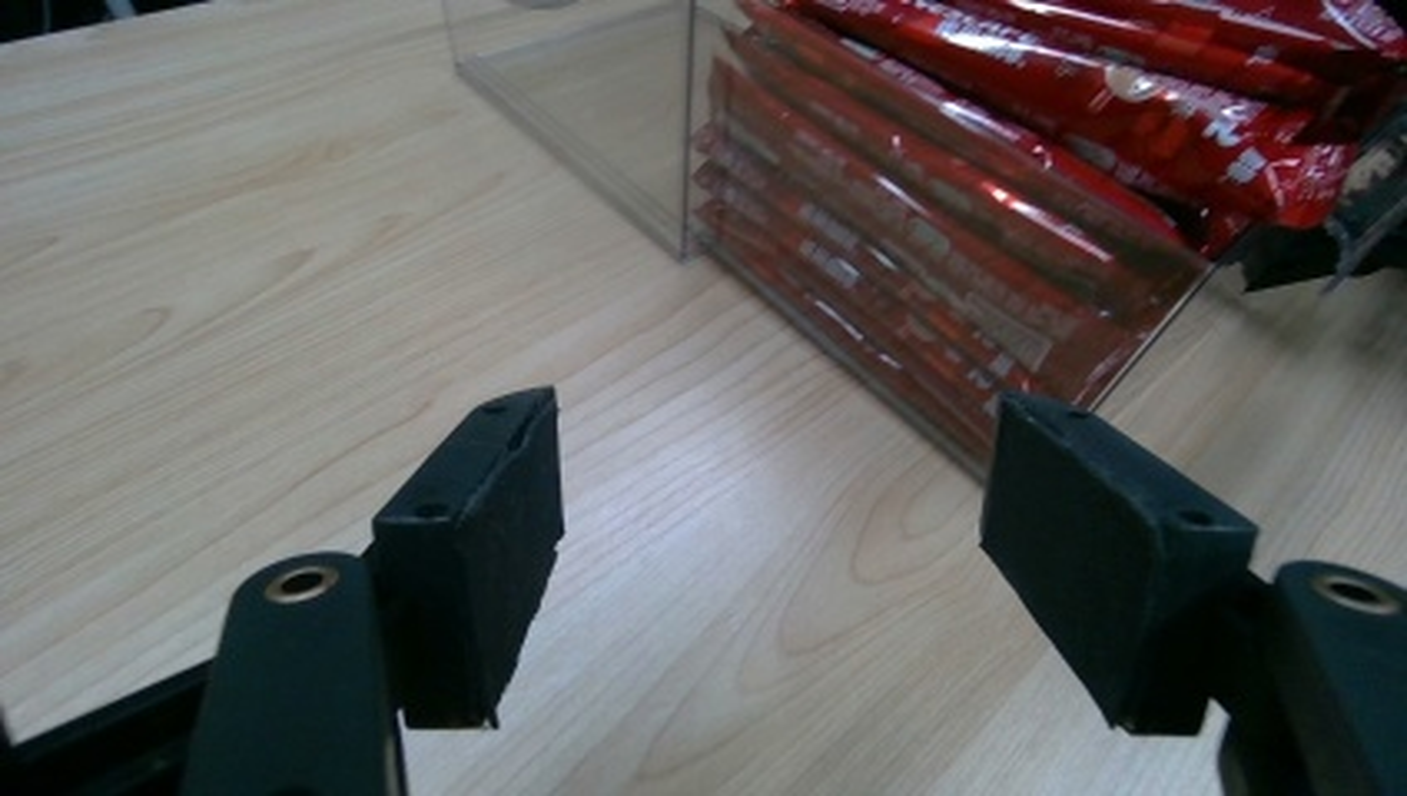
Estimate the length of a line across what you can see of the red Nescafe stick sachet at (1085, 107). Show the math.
Actual size ≈ 10.9 cm
Opposite edges: (875, 45), (1339, 183)
Apparent size = sqrt((1339 - 875)^2 + (183 - 45)^2) = 484 px
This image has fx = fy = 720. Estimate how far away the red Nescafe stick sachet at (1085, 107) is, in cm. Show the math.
Distance = focal length * actual size / apparent size = 720 * 10.9 / 484 = 16.2 cm
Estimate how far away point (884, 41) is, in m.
0.191
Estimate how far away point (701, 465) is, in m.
0.218
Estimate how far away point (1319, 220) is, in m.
0.148
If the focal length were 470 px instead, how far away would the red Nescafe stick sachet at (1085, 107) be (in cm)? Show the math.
Distance = focal length * actual size / apparent size = 470 * 10.9 / 484 = 10.6 cm
